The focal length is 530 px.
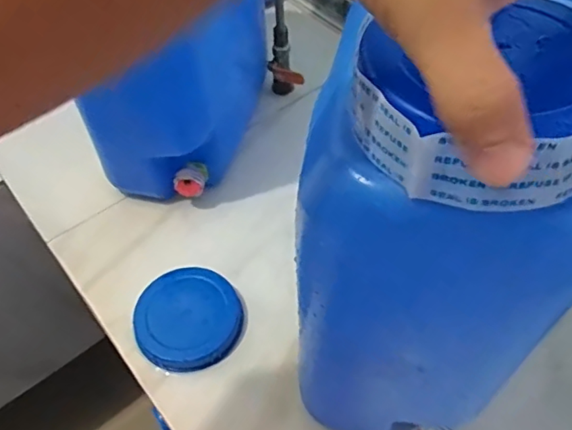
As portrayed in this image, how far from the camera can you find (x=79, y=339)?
1054 millimetres

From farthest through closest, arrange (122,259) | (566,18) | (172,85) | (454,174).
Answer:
(122,259) → (172,85) → (566,18) → (454,174)

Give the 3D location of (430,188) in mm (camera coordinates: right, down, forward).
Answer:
(63, -11, 232)

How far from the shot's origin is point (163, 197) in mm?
724

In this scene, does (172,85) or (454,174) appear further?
(172,85)

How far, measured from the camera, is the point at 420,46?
172mm

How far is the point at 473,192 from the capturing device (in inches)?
8.87

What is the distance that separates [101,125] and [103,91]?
0.045 metres

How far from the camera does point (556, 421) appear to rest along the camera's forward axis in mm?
569

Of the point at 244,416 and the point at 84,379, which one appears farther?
the point at 84,379

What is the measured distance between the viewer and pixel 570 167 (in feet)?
0.713

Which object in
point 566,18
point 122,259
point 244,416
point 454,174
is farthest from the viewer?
point 122,259

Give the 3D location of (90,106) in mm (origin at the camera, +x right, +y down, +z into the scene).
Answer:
(-223, -123, 610)

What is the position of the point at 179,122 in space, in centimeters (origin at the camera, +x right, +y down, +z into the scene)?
(-12.8, -11.0, 64.2)

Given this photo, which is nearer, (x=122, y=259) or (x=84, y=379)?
(x=122, y=259)

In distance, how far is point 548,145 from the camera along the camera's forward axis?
0.204 meters

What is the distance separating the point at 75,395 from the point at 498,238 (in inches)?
53.92

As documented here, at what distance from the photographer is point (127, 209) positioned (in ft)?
2.362

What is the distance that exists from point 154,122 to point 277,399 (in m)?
0.349

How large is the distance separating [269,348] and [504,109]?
1.566 feet

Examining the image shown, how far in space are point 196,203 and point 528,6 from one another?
1.766 feet

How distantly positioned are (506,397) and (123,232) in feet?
1.673

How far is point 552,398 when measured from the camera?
1.931 ft
